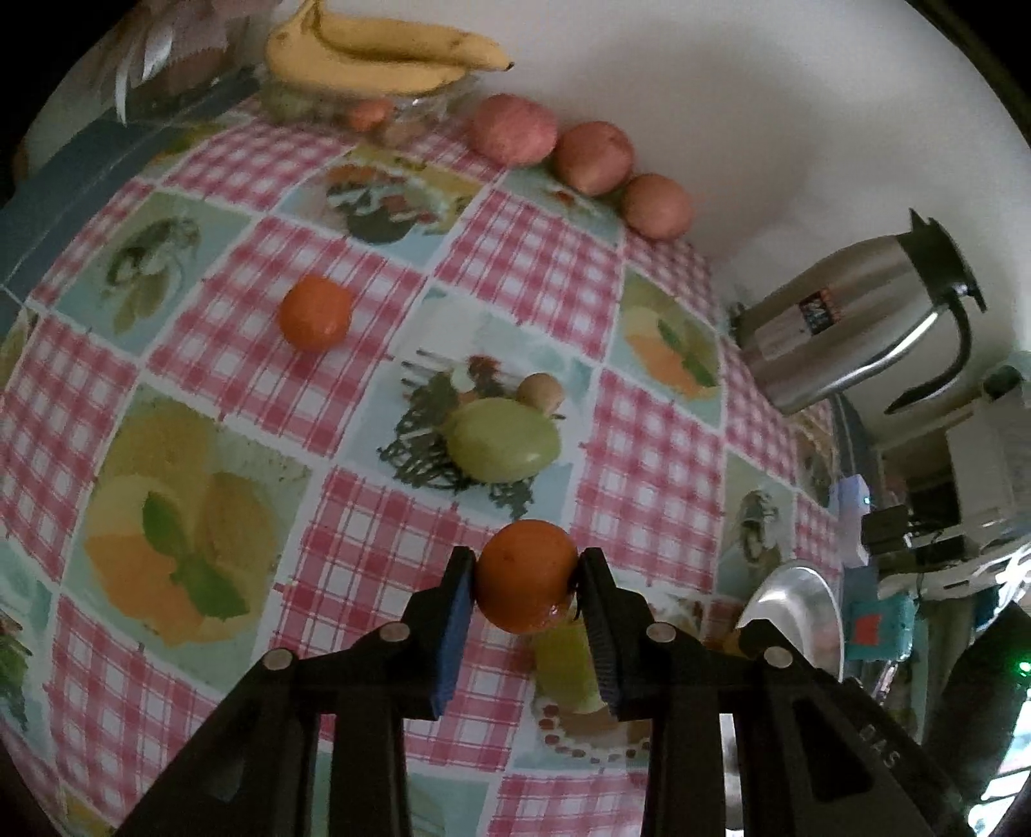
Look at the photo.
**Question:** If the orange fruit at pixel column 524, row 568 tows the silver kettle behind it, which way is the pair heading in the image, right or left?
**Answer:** Left

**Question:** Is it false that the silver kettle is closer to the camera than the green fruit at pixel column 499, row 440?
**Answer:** Yes

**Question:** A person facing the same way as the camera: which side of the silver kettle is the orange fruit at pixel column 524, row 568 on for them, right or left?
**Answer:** Left

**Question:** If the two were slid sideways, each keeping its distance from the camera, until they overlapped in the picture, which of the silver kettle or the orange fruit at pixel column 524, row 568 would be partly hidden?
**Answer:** The silver kettle

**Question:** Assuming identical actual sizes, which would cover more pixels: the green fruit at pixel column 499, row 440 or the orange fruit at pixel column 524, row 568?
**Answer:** The orange fruit

